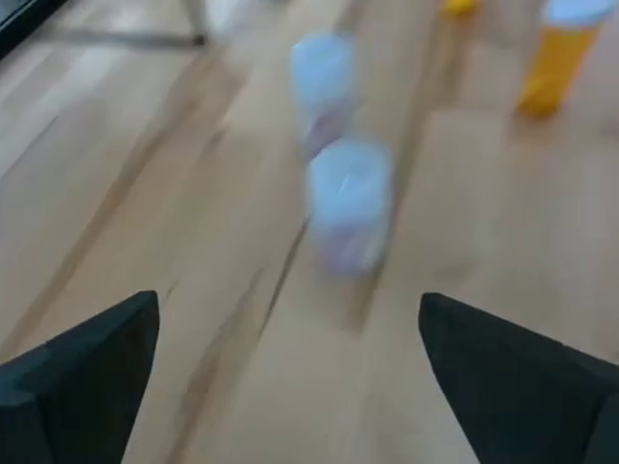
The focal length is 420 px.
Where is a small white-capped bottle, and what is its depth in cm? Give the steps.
Position in the image: (322, 58)
Edge pixels: (295, 97), (354, 93)
Apparent size = sqrt((354 - 295)^2 + (97 - 93)^2) = 59 px
Physical size ≈ 3.2 cm
Distance from the camera = focal length * physical size / apparent size = 420 * 3.2 / 59 = 22.8 cm
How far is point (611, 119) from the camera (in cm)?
22.6
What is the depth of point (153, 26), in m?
0.386
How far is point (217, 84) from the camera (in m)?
0.316
